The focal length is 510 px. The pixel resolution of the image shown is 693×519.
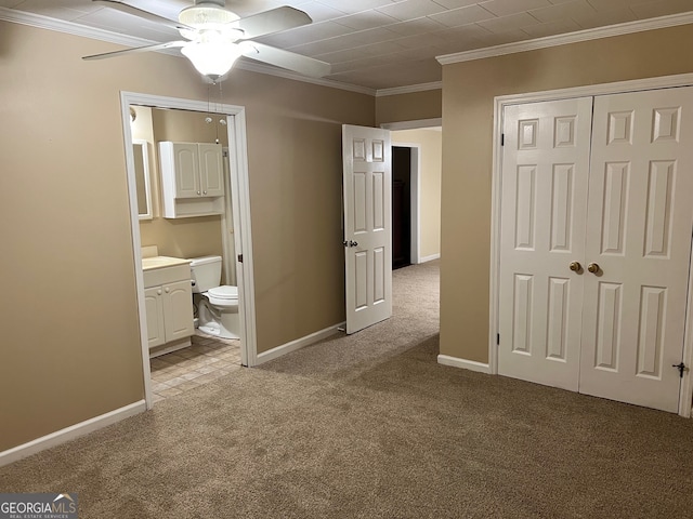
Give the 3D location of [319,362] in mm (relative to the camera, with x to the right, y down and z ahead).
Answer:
(-215, 838, 4148)

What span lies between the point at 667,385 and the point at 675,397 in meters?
0.08

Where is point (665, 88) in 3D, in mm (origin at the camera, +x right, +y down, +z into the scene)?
(1853, -997, 2975)

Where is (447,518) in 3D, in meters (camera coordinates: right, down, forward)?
(0.44, 1.13, 2.23)

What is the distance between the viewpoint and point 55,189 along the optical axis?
282 cm

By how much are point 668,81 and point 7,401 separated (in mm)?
4075

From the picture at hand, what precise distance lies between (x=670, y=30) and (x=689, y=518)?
2.57m

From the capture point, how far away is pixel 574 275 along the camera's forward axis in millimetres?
3393

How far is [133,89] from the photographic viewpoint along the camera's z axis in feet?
10.2

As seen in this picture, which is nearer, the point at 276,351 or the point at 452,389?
the point at 452,389

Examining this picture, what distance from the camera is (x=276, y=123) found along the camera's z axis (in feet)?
13.5

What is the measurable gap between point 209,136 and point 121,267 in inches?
96.5

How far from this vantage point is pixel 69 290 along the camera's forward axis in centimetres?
292

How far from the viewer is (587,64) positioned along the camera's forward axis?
3.21 m

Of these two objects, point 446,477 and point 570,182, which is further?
point 570,182

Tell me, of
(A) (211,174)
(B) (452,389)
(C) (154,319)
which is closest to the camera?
(B) (452,389)

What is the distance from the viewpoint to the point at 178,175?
4.78 m

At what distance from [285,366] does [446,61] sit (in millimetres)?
2619

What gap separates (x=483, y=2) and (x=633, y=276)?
1880mm

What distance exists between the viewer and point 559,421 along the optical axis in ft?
10.1

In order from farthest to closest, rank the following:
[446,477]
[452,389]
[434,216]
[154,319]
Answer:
[434,216]
[154,319]
[452,389]
[446,477]

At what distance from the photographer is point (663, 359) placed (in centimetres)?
316
